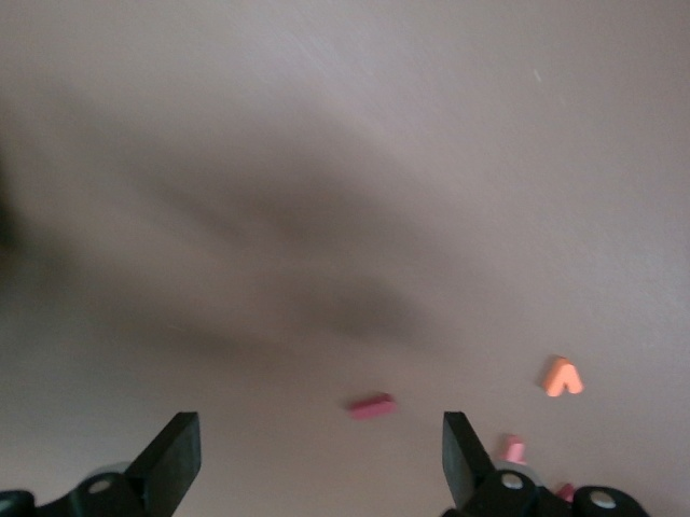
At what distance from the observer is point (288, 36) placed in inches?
7.54

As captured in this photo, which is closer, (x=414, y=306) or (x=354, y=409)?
(x=414, y=306)

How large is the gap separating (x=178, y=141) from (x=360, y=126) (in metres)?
0.090

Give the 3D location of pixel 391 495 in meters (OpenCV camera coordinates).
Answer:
(0.031, 0.167, 0.297)

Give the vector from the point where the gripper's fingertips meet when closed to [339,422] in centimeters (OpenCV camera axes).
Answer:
(0.4, 4.1, 10.6)

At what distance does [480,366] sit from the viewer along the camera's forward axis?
264 millimetres

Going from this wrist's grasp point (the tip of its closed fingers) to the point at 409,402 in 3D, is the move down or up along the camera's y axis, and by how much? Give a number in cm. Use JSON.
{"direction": "down", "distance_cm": 2.8}

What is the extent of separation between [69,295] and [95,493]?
0.159 metres

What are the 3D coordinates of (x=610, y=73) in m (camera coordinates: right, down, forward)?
(0.132, -0.096, 0.209)

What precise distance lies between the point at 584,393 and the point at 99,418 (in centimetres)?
31.3

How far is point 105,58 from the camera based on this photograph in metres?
0.188

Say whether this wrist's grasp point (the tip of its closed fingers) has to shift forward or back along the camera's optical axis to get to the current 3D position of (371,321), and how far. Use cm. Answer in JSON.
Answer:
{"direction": "forward", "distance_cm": 8.3}

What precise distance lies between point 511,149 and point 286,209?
122mm

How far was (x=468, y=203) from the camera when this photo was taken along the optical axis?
0.743ft

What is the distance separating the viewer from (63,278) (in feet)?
0.729

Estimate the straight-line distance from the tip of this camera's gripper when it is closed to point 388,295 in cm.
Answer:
9.5

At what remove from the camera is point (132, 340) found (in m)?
0.238

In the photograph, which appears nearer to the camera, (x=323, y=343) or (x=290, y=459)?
(x=323, y=343)

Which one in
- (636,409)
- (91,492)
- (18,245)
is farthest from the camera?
(636,409)

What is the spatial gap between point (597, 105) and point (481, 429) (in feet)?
0.689

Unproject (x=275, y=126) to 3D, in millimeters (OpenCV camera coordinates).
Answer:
(-36, -67, 205)

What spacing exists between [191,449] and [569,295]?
22.2 cm

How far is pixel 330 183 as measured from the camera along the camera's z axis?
21.7cm

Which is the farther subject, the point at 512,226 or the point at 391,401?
the point at 391,401

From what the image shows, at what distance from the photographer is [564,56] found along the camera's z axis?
20.4 centimetres

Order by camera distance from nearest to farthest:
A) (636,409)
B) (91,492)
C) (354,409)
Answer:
1. (91,492)
2. (354,409)
3. (636,409)

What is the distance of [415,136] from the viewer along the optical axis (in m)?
0.212
